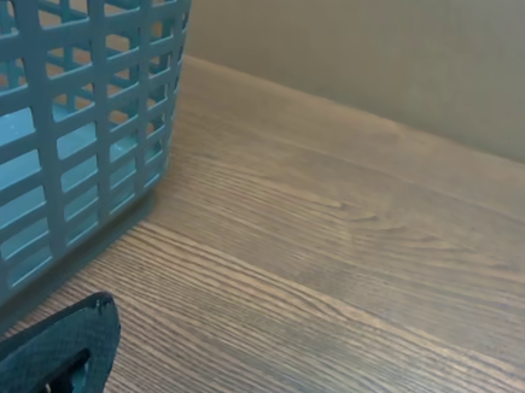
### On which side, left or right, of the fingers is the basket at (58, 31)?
left

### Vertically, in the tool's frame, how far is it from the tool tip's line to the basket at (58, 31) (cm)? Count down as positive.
-5

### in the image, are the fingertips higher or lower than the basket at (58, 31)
lower

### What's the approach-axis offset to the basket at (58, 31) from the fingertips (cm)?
11

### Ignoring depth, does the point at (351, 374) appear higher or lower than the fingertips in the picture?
lower

